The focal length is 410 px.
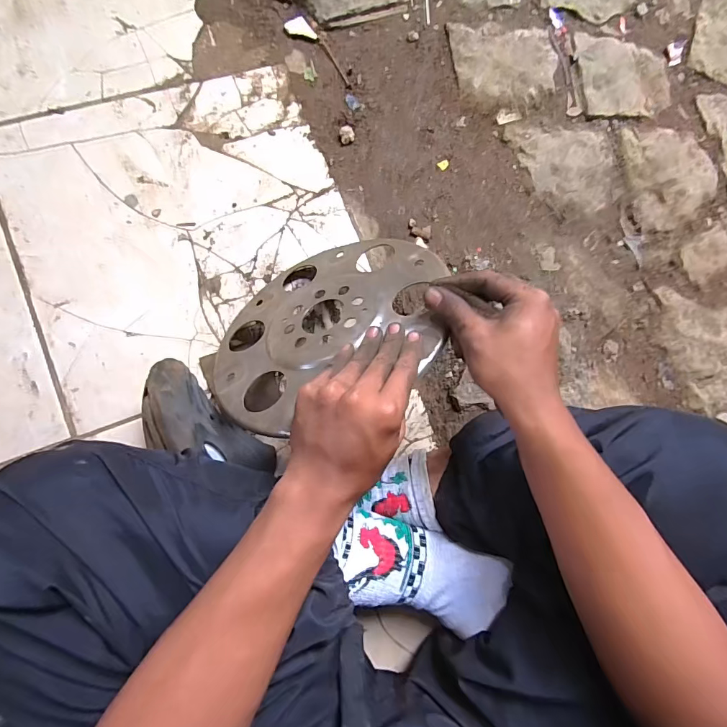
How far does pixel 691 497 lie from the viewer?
33.3 centimetres

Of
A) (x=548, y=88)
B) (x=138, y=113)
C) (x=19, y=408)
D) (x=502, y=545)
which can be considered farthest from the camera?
(x=548, y=88)

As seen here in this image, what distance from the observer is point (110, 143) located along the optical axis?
51.5cm

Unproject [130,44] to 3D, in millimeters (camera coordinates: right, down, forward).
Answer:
(-305, -418, 536)

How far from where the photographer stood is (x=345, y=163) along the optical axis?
0.56 metres

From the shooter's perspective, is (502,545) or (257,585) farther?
(502,545)

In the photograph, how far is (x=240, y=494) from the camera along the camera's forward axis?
0.35m

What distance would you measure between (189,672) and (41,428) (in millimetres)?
360

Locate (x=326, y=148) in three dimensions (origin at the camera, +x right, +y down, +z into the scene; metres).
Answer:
(-0.051, -0.295, 0.561)

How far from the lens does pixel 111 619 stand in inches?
10.54

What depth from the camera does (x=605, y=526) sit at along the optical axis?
11.22 inches

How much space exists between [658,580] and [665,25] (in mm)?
841

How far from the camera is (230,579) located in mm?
278

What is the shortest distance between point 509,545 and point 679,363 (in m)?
0.42

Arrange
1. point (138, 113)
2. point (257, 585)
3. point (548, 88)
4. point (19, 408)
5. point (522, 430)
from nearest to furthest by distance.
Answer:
1. point (257, 585)
2. point (522, 430)
3. point (19, 408)
4. point (138, 113)
5. point (548, 88)

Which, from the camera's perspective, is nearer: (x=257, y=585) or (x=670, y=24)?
(x=257, y=585)

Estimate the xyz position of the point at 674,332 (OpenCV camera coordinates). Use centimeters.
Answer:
(45.1, -4.5, 59.3)

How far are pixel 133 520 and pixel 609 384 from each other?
23.12 inches

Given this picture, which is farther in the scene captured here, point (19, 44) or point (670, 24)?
point (670, 24)

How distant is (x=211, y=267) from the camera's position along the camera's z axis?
517 mm

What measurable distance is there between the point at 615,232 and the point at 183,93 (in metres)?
0.64

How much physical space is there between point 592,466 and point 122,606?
341 millimetres

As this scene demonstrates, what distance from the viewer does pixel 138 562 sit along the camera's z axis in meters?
0.29
